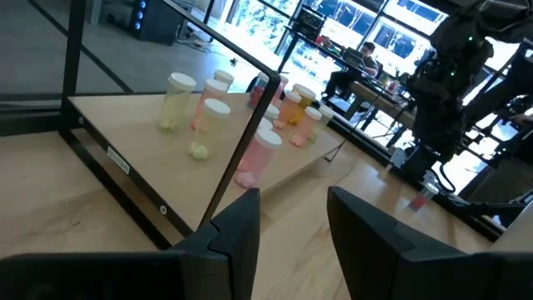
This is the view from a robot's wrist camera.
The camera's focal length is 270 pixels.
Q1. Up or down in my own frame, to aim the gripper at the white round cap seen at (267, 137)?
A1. down

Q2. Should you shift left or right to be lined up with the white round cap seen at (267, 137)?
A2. left

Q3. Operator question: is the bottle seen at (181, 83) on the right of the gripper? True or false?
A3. false

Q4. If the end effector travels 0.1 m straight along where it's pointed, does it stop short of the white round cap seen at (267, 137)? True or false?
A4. true

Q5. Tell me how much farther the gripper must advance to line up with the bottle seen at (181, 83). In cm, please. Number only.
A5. 19.2

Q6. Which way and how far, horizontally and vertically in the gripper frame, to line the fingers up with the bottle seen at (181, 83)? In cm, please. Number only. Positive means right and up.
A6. [-10.2, 2.7]

